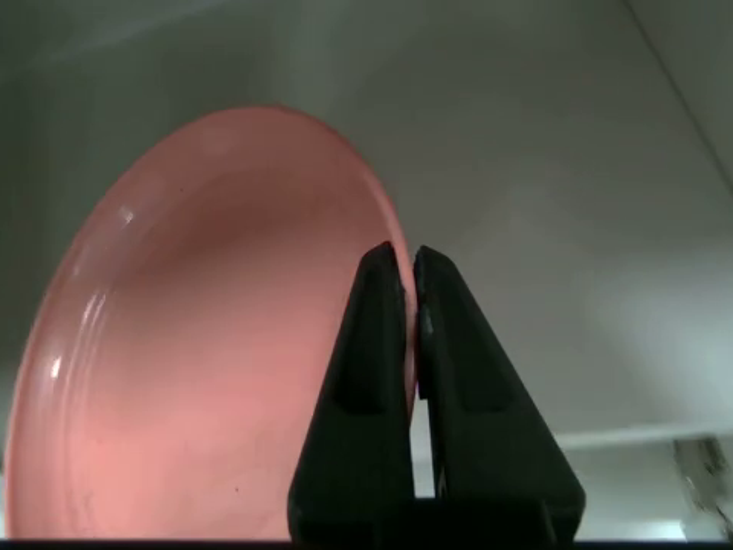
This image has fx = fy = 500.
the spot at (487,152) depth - 11.0 in
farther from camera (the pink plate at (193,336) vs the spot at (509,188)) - the spot at (509,188)
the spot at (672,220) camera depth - 8.6 in
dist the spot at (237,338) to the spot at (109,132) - 13.8 in
